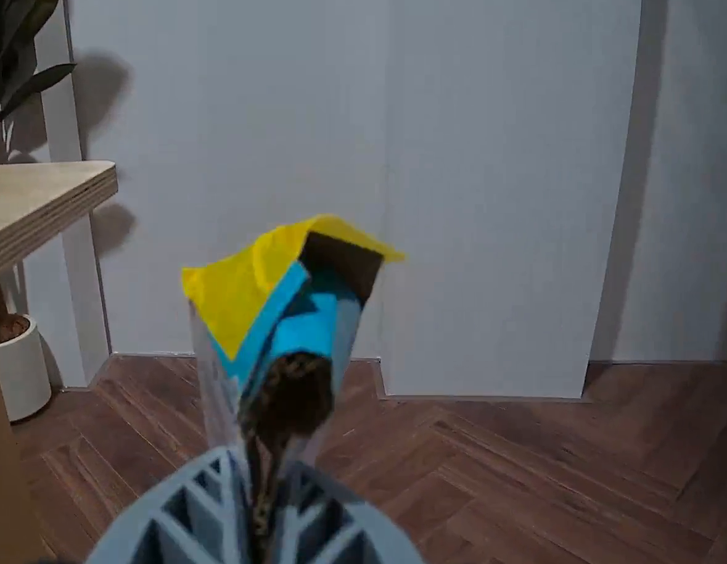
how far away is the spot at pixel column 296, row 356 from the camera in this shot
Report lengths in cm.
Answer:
Around 7.9 centimetres
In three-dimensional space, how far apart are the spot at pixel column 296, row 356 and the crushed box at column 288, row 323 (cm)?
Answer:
Around 0.5 centimetres
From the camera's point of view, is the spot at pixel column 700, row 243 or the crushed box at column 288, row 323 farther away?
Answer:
The spot at pixel column 700, row 243
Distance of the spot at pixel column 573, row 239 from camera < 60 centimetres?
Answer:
No
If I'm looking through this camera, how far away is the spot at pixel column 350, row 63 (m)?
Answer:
Around 1.439 metres
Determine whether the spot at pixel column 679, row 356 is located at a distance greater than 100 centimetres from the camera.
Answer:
Yes
